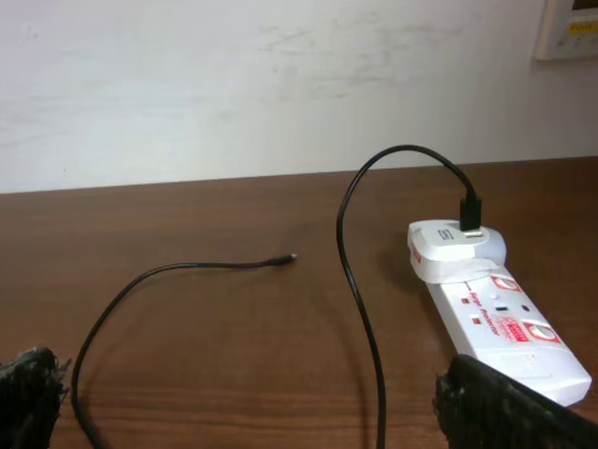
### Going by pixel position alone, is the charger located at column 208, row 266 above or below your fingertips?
The charger located at column 208, row 266 appears above the fingertips in the image.

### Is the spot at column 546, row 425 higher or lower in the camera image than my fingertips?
The spot at column 546, row 425 is lower in the camera image.

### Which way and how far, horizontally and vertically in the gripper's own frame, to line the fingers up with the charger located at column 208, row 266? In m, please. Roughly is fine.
Move 0.05 metres left and 0.15 metres down.

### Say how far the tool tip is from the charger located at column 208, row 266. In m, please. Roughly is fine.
0.35 metres, roughly.

